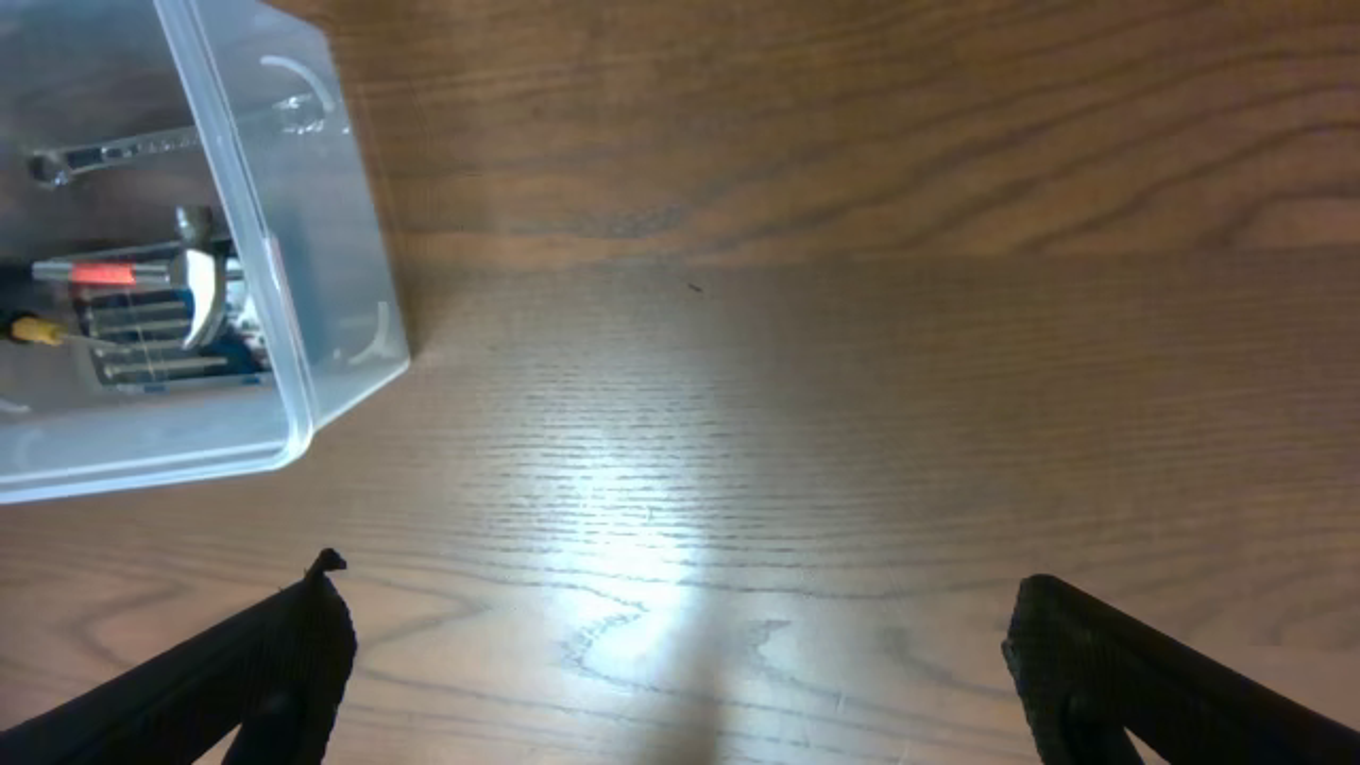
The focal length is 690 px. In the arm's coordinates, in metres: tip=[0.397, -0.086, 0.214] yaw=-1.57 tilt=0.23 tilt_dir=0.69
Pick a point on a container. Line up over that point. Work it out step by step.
Container: at (120, 66)
Going straight down, the gripper lands at: (751, 334)
Offset right in the picture ≈ -0.303 m
Offset up in the picture ≈ 0.120 m
Picture right, in the arm's axes = (cos(yaw), sin(yaw)) = (cos(-1.57), sin(-1.57)) = (0.001, -1.000)
Picture up, in the arm's axes = (-sin(yaw), cos(yaw)) = (1.000, 0.001)
Move = offset right × picture right + offset up × picture up = -0.303 × (0.001, -1.000) + 0.120 × (1.000, 0.001) = (0.120, 0.303) m
Target = tip + move = (0.397, -0.086) + (0.120, 0.303) = (0.517, 0.217) m
Length of the move = √(0.120² + 0.303²) = 0.326 m
Lined up before moving (within 0.02 m)? 0.326 ≥ 0.02, so no
